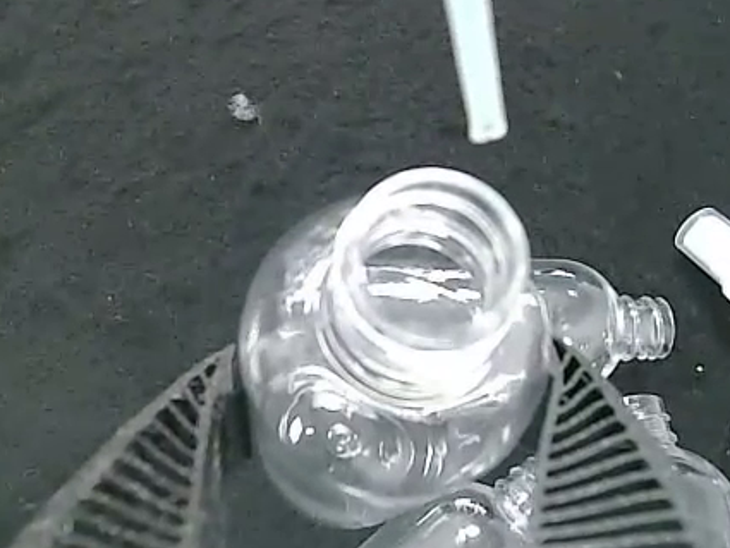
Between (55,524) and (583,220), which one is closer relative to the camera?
(55,524)

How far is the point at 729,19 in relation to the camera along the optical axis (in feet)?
1.085

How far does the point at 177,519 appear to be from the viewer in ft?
0.319

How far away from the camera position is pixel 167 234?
27.9 cm

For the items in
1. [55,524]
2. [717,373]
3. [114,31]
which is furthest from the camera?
[114,31]

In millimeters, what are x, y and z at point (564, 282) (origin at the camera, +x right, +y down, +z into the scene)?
(61, 3, 240)

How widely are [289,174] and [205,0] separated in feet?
0.324

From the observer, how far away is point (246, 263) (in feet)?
0.897

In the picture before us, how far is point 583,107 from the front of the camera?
1.007ft

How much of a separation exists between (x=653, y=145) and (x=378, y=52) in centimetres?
11.4

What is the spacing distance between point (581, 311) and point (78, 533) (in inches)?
6.82

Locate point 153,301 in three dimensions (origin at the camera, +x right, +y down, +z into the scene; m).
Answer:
(-0.072, 0.009, 0.266)

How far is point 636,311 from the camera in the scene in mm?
238

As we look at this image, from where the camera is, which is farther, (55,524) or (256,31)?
(256,31)

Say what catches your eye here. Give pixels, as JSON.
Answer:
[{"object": "clear bottle", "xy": [414, 322]}]

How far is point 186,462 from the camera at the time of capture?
10.6cm

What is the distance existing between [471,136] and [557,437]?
0.671ft

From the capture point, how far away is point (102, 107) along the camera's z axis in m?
0.306
